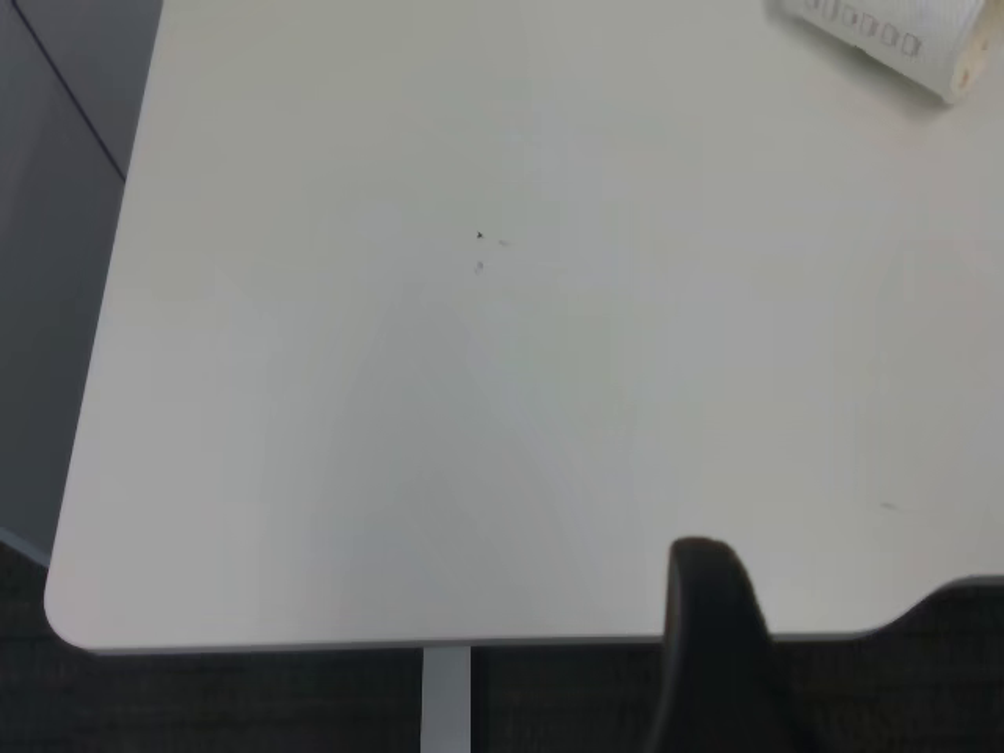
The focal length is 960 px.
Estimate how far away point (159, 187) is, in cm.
60.4
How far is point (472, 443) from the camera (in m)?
0.514
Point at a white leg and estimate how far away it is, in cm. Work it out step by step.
Pixel: (444, 665)
Edge pixels: (422, 699), (469, 699)
Apparent size = 469 - 422 = 47 px
Actual size ≈ 6.1 cm
Distance = focal length * actual size / apparent size = 960 * 6.1 / 47 = 124.6 cm
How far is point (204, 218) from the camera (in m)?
0.591
